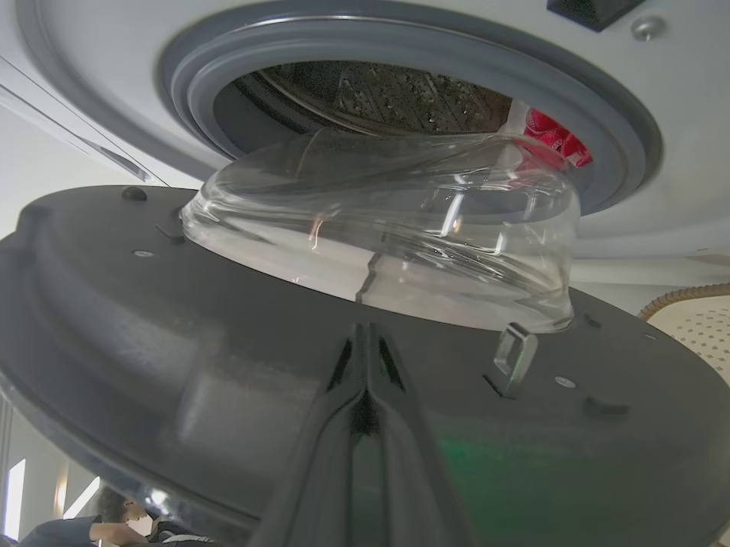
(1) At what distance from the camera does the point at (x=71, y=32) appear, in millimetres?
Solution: 194mm.
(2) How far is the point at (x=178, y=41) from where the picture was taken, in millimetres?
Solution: 187mm.
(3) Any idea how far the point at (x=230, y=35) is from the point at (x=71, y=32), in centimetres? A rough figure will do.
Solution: 11cm.
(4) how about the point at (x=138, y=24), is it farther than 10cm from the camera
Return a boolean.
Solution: True
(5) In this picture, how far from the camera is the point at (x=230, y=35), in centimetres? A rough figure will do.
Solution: 17cm.
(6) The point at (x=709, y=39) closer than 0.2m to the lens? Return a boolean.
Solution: True
